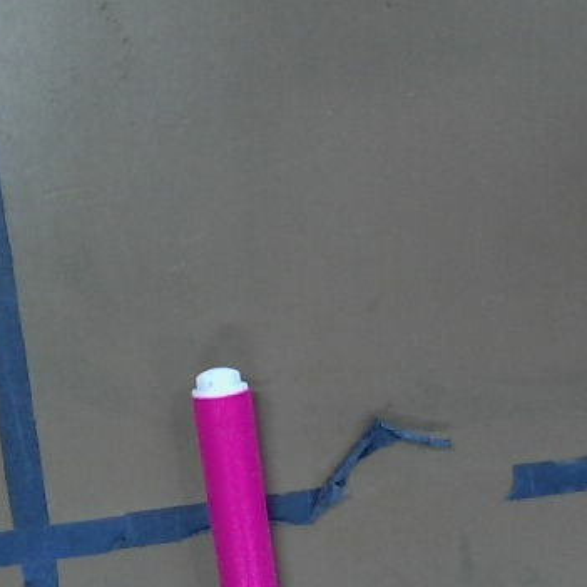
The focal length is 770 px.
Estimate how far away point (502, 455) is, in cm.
21.9
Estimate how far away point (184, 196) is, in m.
0.207
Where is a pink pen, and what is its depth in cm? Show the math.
Pixel: (224, 412)
Edge pixels: (219, 583), (274, 575)
Apparent span = √((274 - 219)² + (583 - 575)²) = 56 px
Real span ≈ 1.5 cm
Depth = focal length × real span / apparent span = 770 × 1.5 / 56 = 20.6 cm
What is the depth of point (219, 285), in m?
0.210
